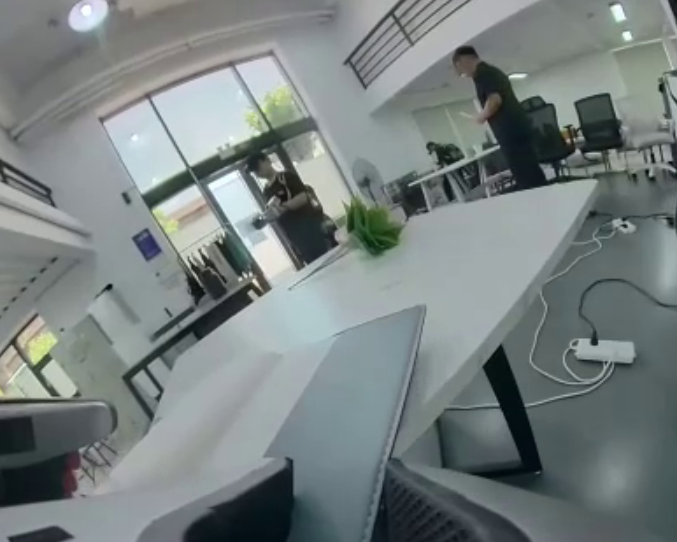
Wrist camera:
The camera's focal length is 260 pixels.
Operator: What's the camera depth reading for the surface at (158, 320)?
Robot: Roughly 361 centimeters from the viewpoint.
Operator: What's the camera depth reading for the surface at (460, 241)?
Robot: Roughly 34 centimeters from the viewpoint.
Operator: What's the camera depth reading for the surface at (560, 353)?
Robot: Roughly 95 centimeters from the viewpoint.
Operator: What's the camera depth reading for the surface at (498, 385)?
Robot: Roughly 52 centimeters from the viewpoint.
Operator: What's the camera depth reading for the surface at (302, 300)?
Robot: Roughly 47 centimeters from the viewpoint.
